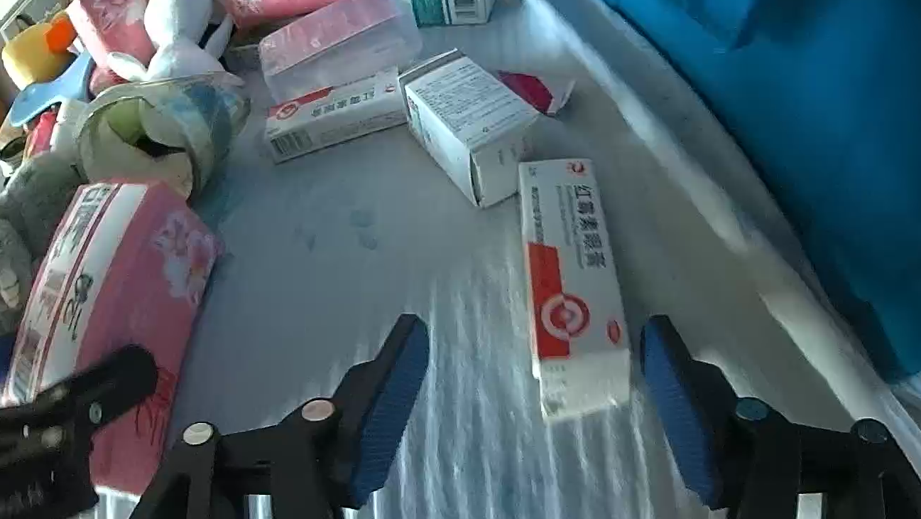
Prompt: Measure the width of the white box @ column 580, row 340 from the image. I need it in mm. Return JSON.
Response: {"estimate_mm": 23}

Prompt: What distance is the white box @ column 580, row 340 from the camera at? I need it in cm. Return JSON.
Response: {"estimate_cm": 10.2}

